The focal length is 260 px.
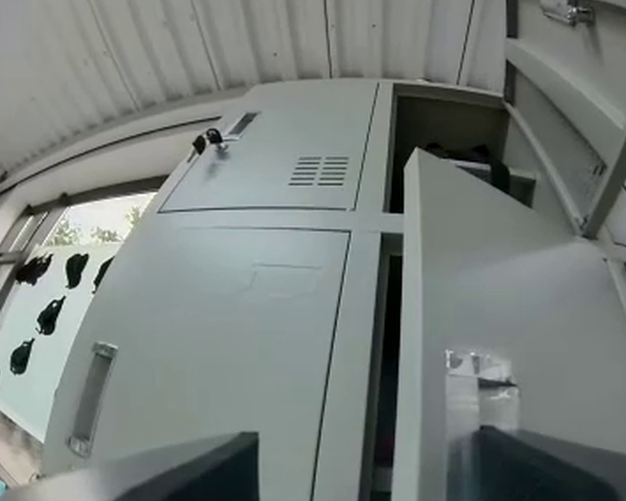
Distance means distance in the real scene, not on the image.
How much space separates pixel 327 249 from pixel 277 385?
0.127 meters

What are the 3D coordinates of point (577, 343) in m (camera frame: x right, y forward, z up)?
(0.141, 0.094, -0.044)

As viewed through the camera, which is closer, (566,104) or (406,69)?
(566,104)

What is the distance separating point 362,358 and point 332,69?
66.78 inches

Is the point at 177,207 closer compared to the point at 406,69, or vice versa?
the point at 177,207

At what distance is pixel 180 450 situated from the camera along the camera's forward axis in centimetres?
6.1

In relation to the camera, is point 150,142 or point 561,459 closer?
point 561,459

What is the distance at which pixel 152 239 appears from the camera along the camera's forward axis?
12.27 inches

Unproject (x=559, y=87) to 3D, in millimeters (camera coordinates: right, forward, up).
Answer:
(283, 228, 223)

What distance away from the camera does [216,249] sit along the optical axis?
10.88 inches

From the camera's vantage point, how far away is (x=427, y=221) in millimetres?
140

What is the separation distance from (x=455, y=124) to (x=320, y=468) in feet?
2.126

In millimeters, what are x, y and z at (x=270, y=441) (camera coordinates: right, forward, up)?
(-34, 152, -125)

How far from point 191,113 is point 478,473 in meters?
1.985

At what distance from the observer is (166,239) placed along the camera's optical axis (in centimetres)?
30.5

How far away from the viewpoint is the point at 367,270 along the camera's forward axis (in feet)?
0.742

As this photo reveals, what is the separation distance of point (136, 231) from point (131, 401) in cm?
21.4

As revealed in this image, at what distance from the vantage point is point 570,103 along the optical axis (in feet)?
0.697

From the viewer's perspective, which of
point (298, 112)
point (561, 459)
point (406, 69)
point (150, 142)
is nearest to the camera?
point (561, 459)

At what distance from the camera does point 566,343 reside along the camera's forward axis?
0.093 meters

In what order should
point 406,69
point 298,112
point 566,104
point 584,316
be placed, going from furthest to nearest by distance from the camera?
point 406,69 > point 298,112 > point 566,104 > point 584,316

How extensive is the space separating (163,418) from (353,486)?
0.499ft

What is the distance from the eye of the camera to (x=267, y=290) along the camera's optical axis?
0.760 feet
